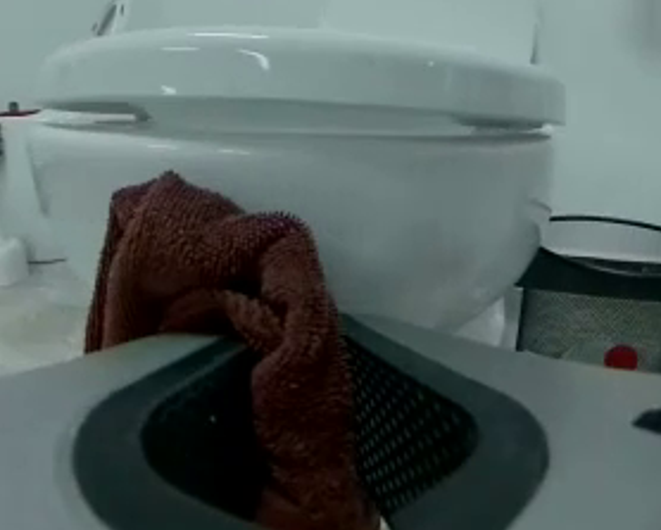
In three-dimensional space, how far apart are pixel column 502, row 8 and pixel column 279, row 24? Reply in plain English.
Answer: Close to 77.5 centimeters.
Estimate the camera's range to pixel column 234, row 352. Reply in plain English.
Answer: Close to 8.7 centimeters.
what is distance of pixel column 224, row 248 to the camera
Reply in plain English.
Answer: The depth is 9.1 centimeters.
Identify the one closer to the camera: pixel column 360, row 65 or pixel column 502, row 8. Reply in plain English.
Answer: It's pixel column 360, row 65.
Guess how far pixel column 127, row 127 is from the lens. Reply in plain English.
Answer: Depth: 10.7 centimeters.
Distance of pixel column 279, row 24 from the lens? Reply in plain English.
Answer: The depth is 92.8 centimeters.
